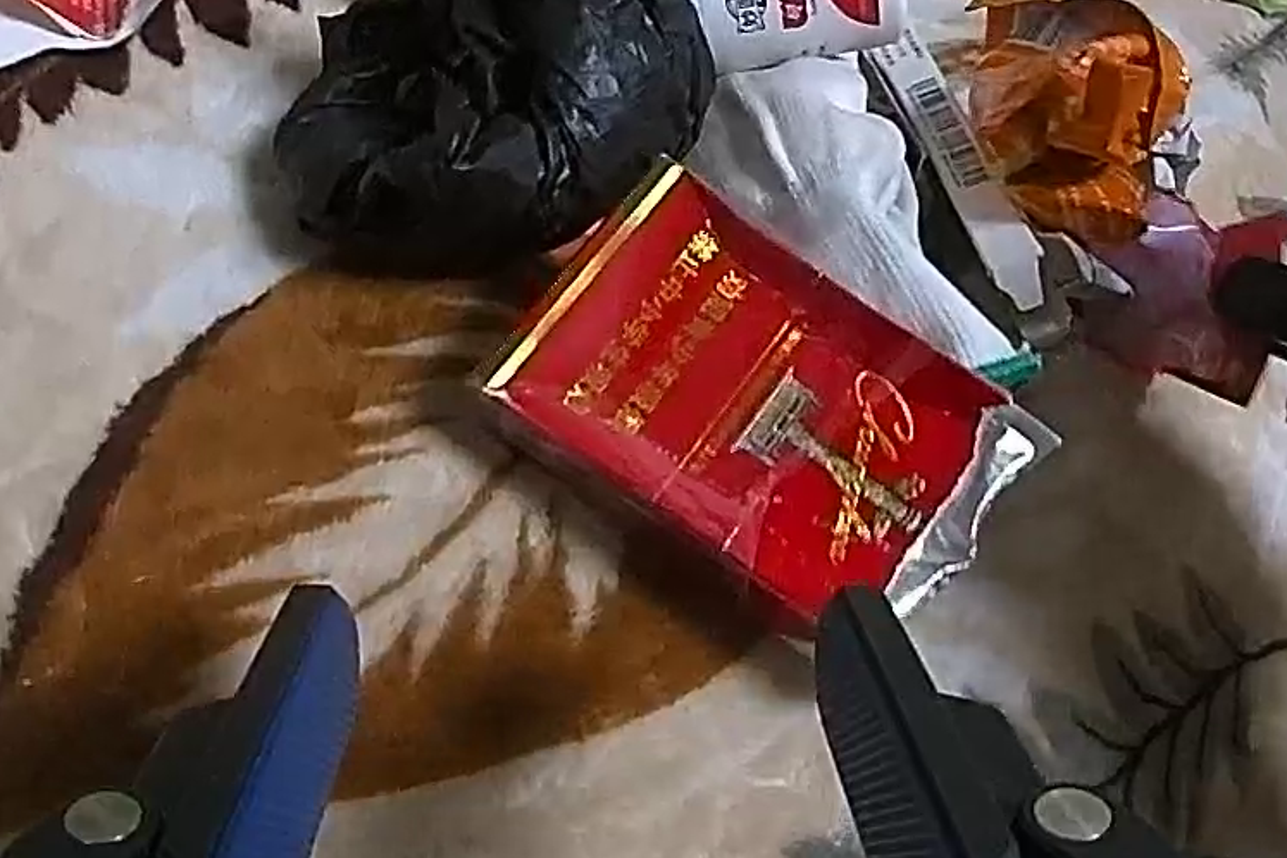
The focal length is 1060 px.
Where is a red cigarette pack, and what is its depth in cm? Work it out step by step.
Location: (741, 421)
Opposite edges: (564, 281), (924, 533)
Apparent size = √((924 - 564)² + (533 - 281)²) = 439 px
Real size ≈ 7.3 cm
Distance = focal length · real size / apparent size = 1060 · 7.3 / 439 = 17.6 cm
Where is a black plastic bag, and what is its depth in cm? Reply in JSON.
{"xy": [500, 68], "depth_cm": 18.0}
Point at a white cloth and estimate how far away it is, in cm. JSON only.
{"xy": [845, 197], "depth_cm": 20.2}
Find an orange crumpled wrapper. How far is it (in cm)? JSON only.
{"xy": [1077, 102], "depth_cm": 21.1}
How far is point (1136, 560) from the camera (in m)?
0.225
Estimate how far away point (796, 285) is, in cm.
17.9
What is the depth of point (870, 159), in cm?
20.9
